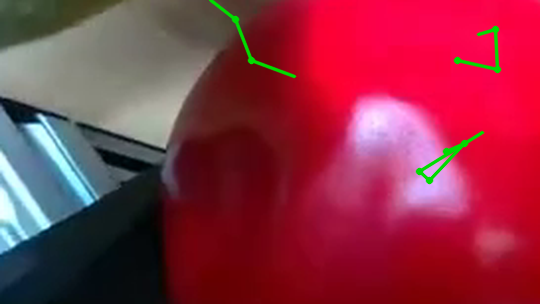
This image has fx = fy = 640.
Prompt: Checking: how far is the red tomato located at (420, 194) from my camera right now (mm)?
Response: 69

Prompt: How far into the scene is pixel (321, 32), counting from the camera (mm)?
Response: 75

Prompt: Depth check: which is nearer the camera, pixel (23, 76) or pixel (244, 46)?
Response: pixel (244, 46)

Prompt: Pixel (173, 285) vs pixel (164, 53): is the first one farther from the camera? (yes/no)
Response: No

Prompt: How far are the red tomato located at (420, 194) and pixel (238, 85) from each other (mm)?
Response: 26

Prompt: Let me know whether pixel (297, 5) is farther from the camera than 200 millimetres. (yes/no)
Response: No

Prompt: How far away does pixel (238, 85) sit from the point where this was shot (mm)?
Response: 81

